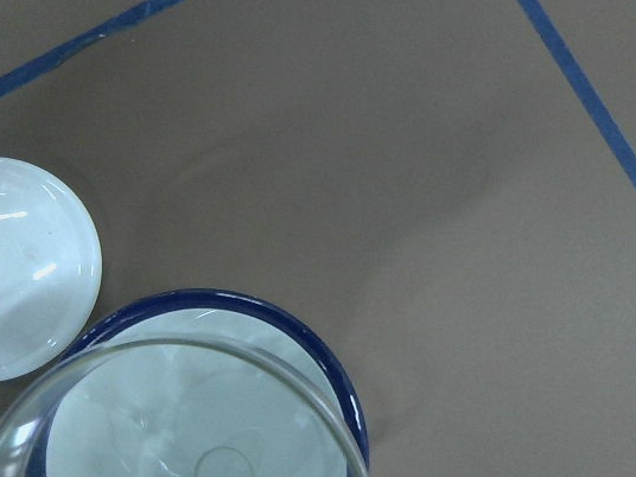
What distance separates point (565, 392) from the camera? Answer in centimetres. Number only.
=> 27.5
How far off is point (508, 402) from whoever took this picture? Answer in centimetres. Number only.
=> 27.4
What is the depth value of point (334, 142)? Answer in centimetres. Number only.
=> 28.3
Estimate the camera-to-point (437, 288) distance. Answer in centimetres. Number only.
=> 27.8
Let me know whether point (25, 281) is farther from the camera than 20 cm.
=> Yep.
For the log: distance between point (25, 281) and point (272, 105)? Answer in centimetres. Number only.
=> 14.5
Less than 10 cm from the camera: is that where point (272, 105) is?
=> Nope.
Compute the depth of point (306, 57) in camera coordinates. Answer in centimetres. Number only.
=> 28.6
